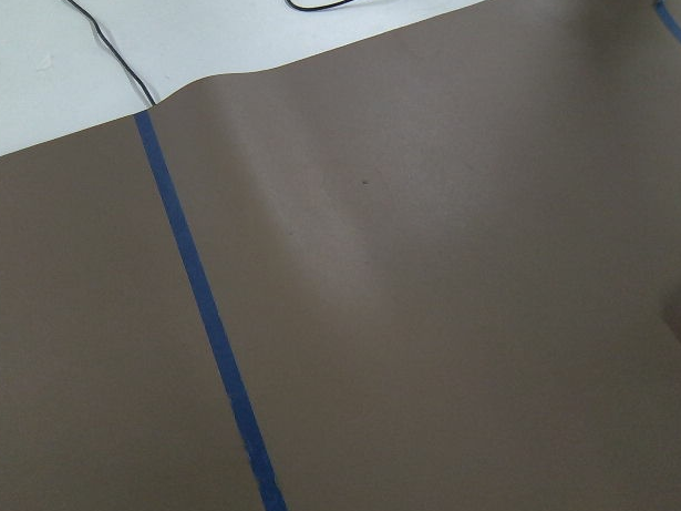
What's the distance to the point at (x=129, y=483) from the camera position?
25.8 centimeters
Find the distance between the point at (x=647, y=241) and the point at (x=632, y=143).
7.4 centimeters
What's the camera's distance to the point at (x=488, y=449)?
26.6 centimeters
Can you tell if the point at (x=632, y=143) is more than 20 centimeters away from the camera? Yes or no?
yes
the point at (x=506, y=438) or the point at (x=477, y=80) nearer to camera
the point at (x=506, y=438)
